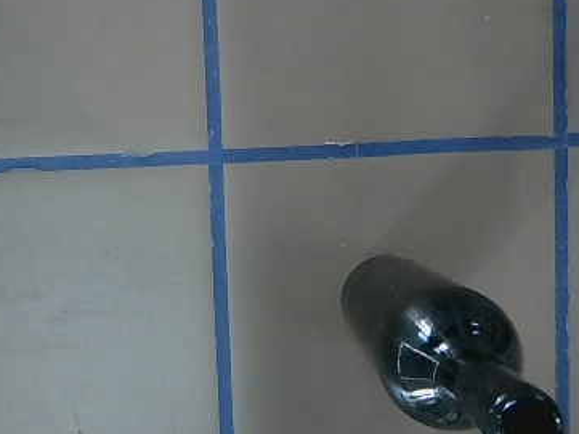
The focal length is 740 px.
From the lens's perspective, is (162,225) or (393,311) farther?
(162,225)

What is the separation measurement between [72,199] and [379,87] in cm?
22.5

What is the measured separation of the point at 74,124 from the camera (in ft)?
1.638

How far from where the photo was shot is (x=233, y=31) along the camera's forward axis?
50.2cm

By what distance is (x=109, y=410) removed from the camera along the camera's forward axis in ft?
1.709

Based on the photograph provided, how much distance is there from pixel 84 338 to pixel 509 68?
0.350 meters

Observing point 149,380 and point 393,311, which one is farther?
point 149,380

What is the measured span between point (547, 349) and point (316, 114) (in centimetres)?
23.4

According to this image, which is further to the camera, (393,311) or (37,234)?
(37,234)

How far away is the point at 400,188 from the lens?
0.522 meters

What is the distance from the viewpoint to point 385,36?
1.676 ft

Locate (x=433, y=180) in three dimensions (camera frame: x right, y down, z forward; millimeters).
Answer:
(100, -26, 523)

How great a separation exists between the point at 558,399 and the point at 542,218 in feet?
0.429

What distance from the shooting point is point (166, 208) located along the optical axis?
1.674 ft

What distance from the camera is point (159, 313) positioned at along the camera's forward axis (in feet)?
1.696

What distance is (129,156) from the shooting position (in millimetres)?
505

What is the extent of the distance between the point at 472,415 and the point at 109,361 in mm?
290

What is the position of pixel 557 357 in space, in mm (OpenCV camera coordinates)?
(189, 100, 543)

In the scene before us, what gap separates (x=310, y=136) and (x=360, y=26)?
0.083 meters

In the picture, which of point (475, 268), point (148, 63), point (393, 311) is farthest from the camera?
point (475, 268)

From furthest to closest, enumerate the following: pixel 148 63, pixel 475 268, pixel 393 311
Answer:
pixel 475 268, pixel 148 63, pixel 393 311

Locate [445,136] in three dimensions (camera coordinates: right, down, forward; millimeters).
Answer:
(107, -56, 521)

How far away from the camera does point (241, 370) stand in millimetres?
526
